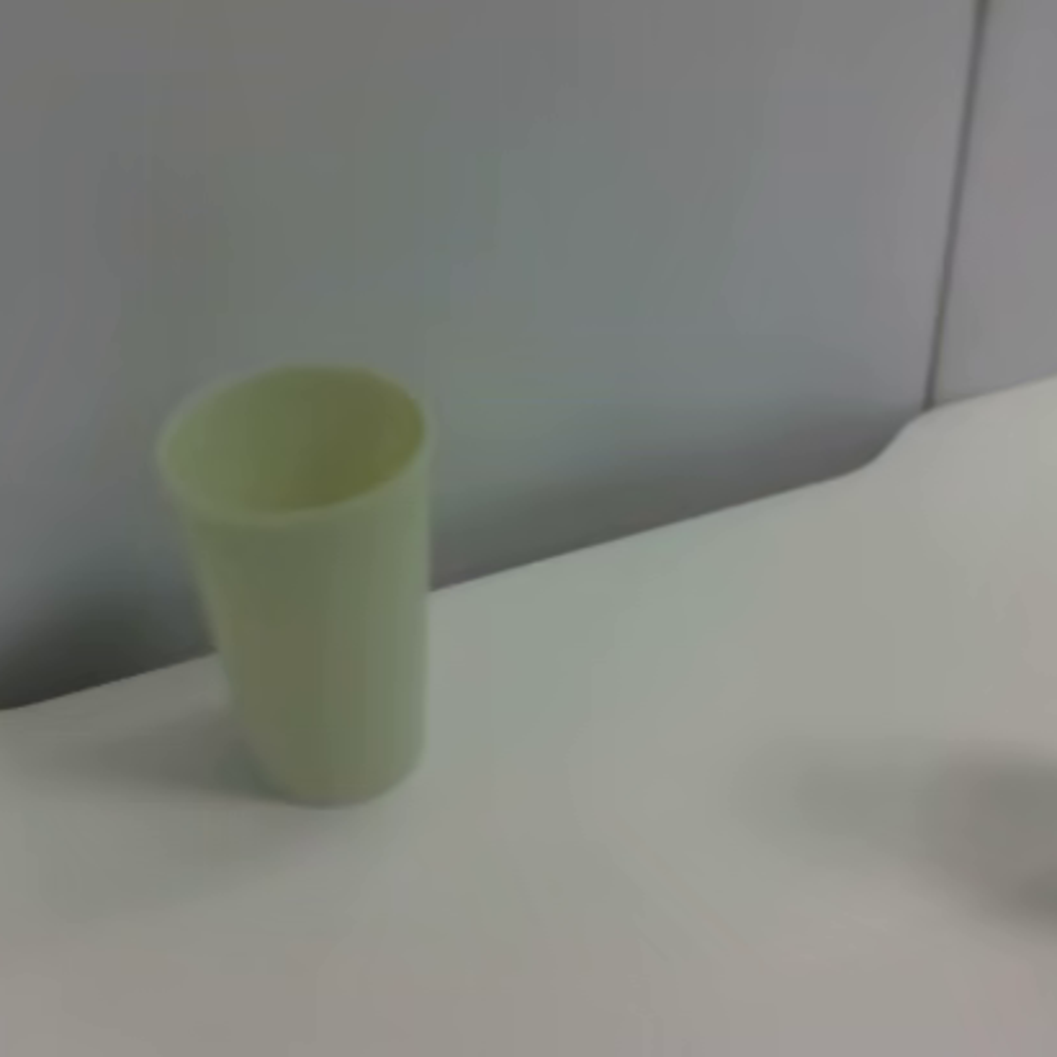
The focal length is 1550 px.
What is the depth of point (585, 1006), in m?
0.411
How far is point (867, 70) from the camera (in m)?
0.533
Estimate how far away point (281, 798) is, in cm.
47.4
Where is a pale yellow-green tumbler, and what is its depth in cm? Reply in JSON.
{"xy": [291, 466], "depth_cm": 46.2}
